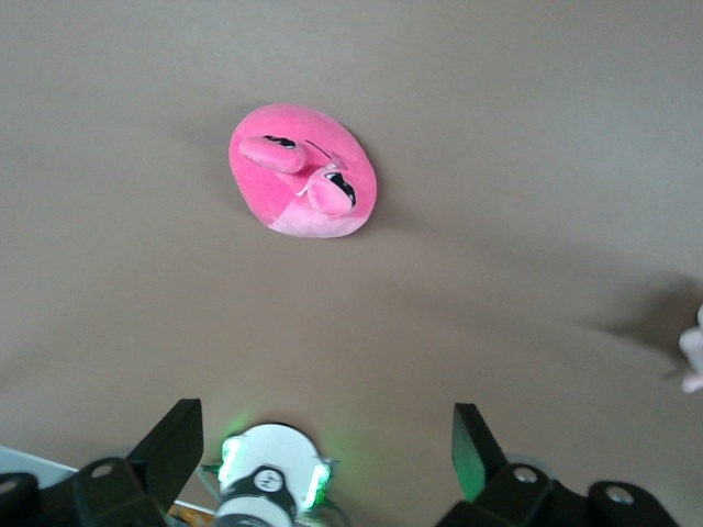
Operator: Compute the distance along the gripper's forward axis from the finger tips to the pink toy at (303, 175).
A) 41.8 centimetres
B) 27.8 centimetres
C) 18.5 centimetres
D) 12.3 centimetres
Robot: B
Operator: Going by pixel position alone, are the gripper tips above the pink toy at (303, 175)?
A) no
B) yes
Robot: A
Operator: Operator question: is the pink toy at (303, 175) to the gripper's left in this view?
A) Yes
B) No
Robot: A
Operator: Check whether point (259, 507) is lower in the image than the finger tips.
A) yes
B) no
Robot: A
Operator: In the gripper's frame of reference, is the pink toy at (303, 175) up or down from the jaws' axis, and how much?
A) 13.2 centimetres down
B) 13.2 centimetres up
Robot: B
